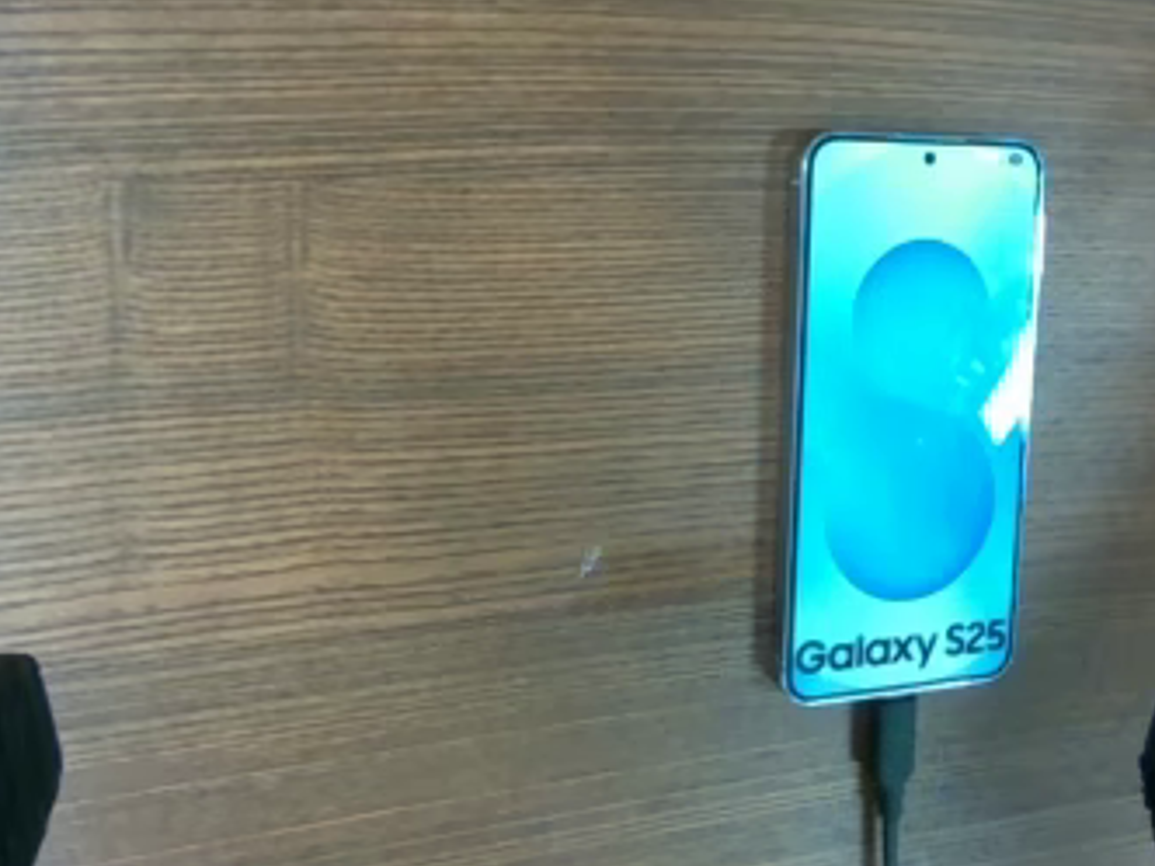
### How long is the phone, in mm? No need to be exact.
146 millimetres.

